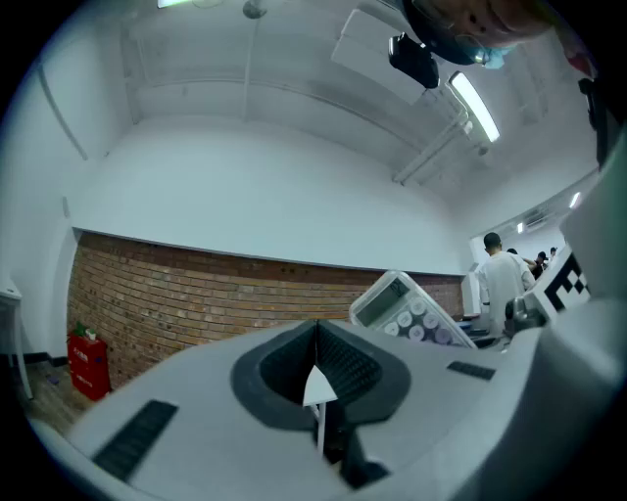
How far is the calculator located at column 406, row 308 to the point at column 440, row 318? Use mm.

38 mm

Taking the calculator located at column 406, row 308 as the closer one, how much farther is the point at column 211, row 258? Use mm.

811 mm

Depth of the point at column 440, row 318 from the viewer? Use mm.

115 mm

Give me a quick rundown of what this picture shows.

A fisheye wrist view of a gripper in a white room with a part-brick wall, a calculator-like device with round buttons just beyond the gripper, a red box on the floor at left, and people in the background at right.

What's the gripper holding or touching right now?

Possibly a small white pointed piece

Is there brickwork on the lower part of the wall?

Yes, the lower part of the wall is brick.

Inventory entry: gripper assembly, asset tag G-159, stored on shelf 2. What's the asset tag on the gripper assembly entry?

The asset tag is G-159.

Find out if the point at column 212, row 260 is farther than 2100 mm from the camera
Reply YES or NO.

NO

